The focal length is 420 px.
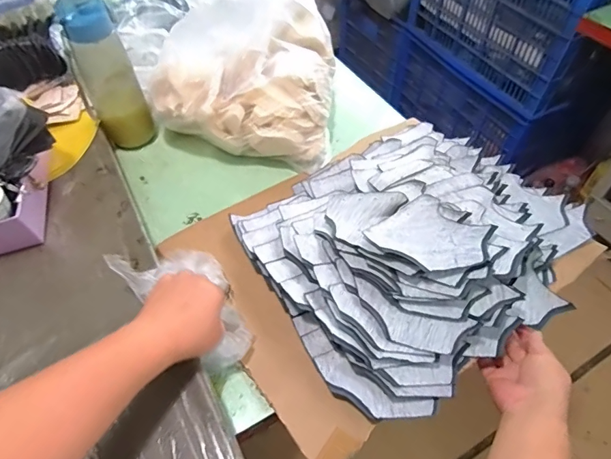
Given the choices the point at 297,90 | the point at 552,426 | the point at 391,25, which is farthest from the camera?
the point at 391,25

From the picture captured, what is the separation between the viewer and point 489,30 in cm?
130.3

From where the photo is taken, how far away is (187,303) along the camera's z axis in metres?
0.437

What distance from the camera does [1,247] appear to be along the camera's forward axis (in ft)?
1.778

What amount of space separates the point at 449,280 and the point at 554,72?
3.201 feet

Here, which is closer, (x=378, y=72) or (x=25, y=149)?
(x=25, y=149)

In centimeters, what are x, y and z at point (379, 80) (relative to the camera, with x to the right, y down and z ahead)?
(33.4, -67.0, 191.4)

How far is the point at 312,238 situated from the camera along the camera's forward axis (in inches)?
21.56

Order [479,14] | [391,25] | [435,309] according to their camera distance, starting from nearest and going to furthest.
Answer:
1. [435,309]
2. [479,14]
3. [391,25]

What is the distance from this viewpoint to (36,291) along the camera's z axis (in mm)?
523

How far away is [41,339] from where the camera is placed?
0.486 metres

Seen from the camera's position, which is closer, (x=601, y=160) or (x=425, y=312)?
(x=425, y=312)

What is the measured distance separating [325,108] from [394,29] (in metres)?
1.197

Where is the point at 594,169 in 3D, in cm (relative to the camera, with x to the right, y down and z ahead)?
(101.1, -21.1, 148.7)

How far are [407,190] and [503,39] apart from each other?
39.77 inches

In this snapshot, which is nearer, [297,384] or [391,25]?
[297,384]

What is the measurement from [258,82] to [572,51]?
94.1 centimetres

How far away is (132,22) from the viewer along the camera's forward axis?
0.774 meters

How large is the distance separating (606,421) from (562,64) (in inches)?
43.88

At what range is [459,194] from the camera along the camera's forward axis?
0.545 metres

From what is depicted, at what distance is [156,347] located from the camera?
38.9 centimetres

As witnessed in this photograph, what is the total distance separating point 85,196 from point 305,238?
0.327 meters

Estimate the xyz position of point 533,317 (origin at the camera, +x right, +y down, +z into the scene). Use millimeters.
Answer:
(277, 107, 515)
